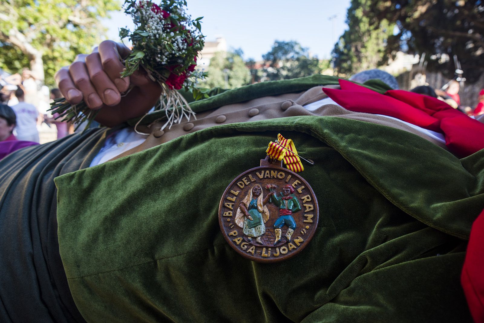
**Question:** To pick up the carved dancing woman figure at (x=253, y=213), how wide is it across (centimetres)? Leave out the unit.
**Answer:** 3.5

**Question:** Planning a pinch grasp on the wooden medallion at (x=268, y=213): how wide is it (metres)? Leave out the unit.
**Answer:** 0.107

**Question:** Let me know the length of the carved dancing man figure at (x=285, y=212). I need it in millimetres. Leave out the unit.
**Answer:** 68

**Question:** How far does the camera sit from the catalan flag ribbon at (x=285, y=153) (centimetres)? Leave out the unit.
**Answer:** 51.8

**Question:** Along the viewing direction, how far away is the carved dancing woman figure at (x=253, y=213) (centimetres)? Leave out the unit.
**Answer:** 49.6

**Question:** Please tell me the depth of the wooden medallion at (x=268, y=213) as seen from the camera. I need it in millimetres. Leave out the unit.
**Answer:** 496

